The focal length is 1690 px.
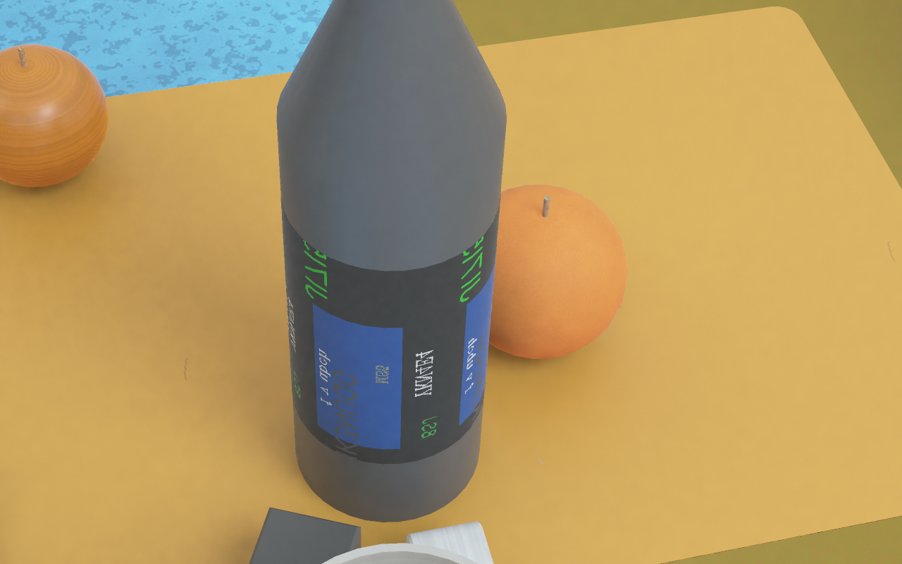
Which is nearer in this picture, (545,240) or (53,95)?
(545,240)

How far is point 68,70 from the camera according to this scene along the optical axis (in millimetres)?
758

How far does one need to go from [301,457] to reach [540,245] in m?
0.13

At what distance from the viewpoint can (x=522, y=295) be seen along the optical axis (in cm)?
68.4

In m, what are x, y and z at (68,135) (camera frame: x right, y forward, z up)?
(-0.170, 0.753, 0.065)

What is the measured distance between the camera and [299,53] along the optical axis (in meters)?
0.86

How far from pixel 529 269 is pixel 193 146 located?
209 mm

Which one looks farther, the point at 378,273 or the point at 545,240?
the point at 545,240

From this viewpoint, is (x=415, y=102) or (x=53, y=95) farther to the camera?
(x=53, y=95)

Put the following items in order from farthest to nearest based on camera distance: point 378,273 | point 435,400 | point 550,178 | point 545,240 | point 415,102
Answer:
point 550,178
point 545,240
point 435,400
point 378,273
point 415,102

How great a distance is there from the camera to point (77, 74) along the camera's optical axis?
0.76 m

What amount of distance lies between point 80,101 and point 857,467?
373mm

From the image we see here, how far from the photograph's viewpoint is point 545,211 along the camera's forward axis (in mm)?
689

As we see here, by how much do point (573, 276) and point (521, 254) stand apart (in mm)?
23

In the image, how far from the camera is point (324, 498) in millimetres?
677

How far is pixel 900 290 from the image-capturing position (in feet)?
2.51

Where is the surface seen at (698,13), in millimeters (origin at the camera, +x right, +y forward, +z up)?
(344, 2353, 374)

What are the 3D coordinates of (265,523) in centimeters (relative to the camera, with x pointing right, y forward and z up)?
(-6.9, 62.9, -9.0)

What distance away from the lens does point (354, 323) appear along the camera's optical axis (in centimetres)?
58.4

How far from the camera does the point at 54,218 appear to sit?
2.544ft

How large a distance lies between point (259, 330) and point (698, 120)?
0.25 meters

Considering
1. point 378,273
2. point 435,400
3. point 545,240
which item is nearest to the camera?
point 378,273

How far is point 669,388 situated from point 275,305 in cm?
17.6
